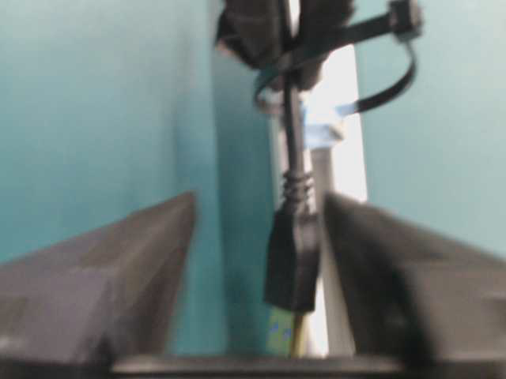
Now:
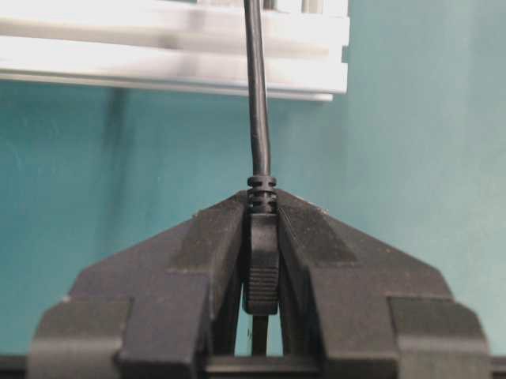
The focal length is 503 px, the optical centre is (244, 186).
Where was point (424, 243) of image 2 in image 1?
out of view
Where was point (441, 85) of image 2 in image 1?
out of view
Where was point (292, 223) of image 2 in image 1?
on the gripper
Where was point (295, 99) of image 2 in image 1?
out of view
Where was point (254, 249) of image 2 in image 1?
moved
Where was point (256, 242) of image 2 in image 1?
moved
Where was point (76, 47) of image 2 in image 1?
out of view
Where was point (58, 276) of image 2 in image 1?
out of view
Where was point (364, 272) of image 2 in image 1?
on the gripper
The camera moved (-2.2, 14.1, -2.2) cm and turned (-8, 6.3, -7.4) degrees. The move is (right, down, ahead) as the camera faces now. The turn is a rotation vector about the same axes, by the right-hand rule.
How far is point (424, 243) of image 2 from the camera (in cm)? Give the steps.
In image 1: out of view, so can't triangulate
Depth by eye ≈ 23.1 cm
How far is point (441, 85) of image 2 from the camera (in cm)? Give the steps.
In image 1: out of view, so can't triangulate
Depth by eye ≈ 23.1 cm
